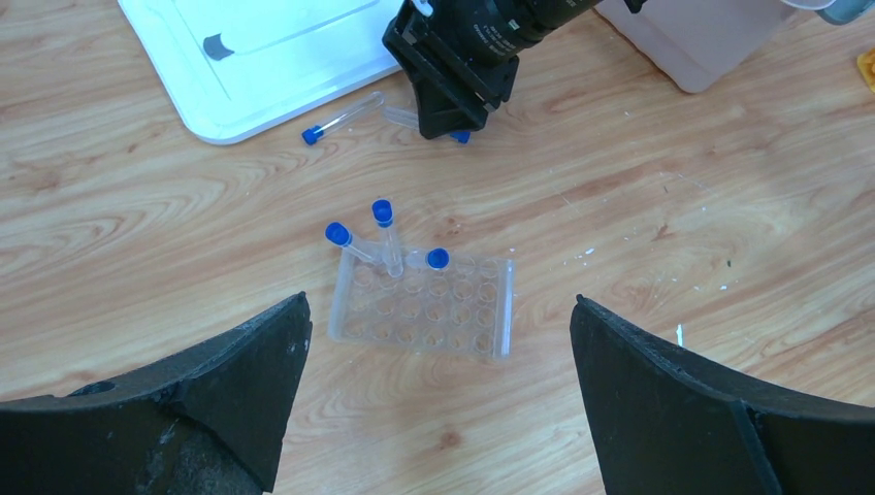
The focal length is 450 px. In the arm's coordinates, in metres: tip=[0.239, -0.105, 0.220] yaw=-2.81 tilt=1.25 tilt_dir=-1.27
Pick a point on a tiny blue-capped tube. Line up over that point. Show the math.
Tiny blue-capped tube: at (381, 206)
Spot straight below the gripper: (418, 370)
Error right in the picture ≈ -0.030 m
Error up in the picture ≈ 0.098 m
Picture right, in the arm's axes = (cos(yaw), sin(yaw)) = (cos(-2.81), sin(-2.81)) = (-0.946, -0.326)
Picture up, in the arm's axes = (-sin(yaw), cos(yaw)) = (0.326, -0.946)
Move = error right · picture right + error up · picture up = -0.030 · (-0.946, -0.326) + 0.098 · (0.326, -0.946) = (0.060, -0.083) m
New position = tip + move = (0.239, -0.105) + (0.060, -0.083) = (0.299, -0.188) m
Length of the move = √(0.060² + (-0.083)²) = 0.102 m
Lined up to begin with (within 0.02 m)? 0.102 ≥ 0.02, so no
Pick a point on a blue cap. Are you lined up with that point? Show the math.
Blue cap: at (338, 234)
Spot straight below the gripper: (418, 370)
Error right in the picture ≈ -0.056 m
Error up in the picture ≈ 0.076 m
Picture right, in the arm's axes = (cos(yaw), sin(yaw)) = (cos(-2.81), sin(-2.81)) = (-0.946, -0.326)
Picture up, in the arm's axes = (-sin(yaw), cos(yaw)) = (0.326, -0.946)
Move = error right · picture right + error up · picture up = -0.056 · (-0.946, -0.326) + 0.076 · (0.326, -0.946) = (0.078, -0.054) m
New position = tip + move = (0.239, -0.105) + (0.078, -0.054) = (0.317, -0.159) m
Length of the move = √(0.078² + (-0.054)²) = 0.095 m
Lined up (within 0.02 m)? 0.095 ≥ 0.02, so no
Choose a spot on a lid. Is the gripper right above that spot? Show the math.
Lid: at (256, 59)
Spot straight below the gripper: (418, 370)
Error right in the picture ≈ -0.161 m
Error up in the picture ≈ 0.282 m
Picture right, in the arm's axes = (cos(yaw), sin(yaw)) = (cos(-2.81), sin(-2.81)) = (-0.946, -0.326)
Picture up, in the arm's axes = (-sin(yaw), cos(yaw)) = (0.326, -0.946)
Move = error right · picture right + error up · picture up = -0.161 · (-0.946, -0.326) + 0.282 · (0.326, -0.946) = (0.244, -0.214) m
New position = tip + move = (0.239, -0.105) + (0.244, -0.214) = (0.483, -0.319) m
Length of the move = √(0.244² + (-0.214)²) = 0.325 m
Lined up (within 0.02 m)? 0.325 ≥ 0.02, so no
